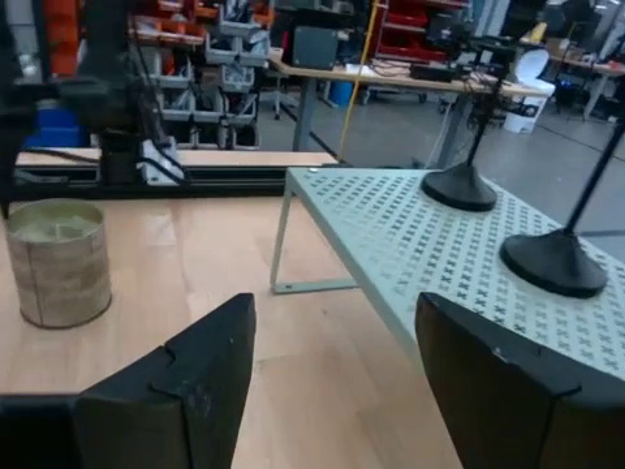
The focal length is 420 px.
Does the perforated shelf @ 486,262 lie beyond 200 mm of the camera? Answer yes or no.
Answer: Yes
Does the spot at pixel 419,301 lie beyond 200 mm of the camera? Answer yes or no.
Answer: No
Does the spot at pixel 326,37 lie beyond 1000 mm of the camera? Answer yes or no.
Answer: Yes
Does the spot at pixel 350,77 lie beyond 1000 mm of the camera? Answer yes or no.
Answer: Yes
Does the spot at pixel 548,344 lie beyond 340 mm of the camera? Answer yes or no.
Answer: No
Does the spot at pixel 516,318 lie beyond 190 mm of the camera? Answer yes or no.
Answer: Yes
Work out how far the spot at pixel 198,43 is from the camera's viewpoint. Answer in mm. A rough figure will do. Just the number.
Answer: 1961
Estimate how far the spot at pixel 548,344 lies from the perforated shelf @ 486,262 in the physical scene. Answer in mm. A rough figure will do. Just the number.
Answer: 77
